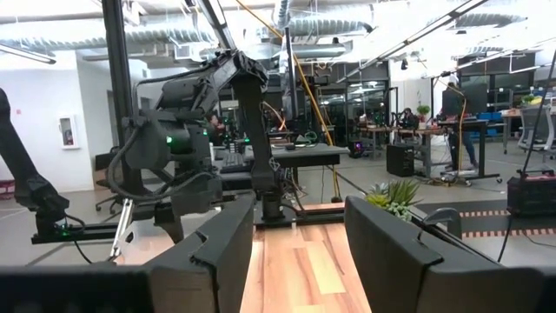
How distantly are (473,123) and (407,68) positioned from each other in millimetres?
1884

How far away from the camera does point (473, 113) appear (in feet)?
12.31

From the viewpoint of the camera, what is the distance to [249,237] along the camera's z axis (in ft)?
0.31

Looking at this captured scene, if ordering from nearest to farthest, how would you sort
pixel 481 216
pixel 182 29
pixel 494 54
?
1. pixel 481 216
2. pixel 182 29
3. pixel 494 54

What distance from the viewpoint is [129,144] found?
0.35 metres

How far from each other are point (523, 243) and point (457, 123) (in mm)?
2042

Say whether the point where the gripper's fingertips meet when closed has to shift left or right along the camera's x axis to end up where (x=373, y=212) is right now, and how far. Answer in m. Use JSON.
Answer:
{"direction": "right", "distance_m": 0.020}

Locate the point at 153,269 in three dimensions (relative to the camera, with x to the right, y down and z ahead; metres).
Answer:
(-0.015, 0.014, 0.035)

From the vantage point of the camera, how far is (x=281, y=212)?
0.78 metres

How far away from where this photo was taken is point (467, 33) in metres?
4.85

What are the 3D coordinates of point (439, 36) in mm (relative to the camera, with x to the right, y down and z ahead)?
(2867, -2164, 4935)

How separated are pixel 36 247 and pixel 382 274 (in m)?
3.69

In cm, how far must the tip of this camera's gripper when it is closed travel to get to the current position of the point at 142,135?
30.4

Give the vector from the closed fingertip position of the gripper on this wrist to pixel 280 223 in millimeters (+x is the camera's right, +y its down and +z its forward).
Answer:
(-1, 149, 632)

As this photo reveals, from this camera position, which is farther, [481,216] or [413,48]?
[413,48]

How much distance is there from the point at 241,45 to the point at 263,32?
462mm

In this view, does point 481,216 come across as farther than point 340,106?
No

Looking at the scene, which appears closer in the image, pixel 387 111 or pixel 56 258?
pixel 56 258

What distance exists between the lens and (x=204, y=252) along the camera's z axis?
63 millimetres

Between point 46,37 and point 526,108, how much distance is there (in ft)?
23.49

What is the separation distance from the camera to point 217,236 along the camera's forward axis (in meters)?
0.07

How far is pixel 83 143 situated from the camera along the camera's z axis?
4653 mm

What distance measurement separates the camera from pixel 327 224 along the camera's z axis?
74.6 centimetres

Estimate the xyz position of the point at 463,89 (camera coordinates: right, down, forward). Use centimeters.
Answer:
(253.6, -94.7, 379.9)

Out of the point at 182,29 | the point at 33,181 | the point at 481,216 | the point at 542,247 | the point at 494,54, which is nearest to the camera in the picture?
the point at 33,181

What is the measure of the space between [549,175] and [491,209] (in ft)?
1.88

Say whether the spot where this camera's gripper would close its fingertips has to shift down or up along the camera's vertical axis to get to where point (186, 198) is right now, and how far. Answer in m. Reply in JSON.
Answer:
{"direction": "down", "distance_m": 0.034}
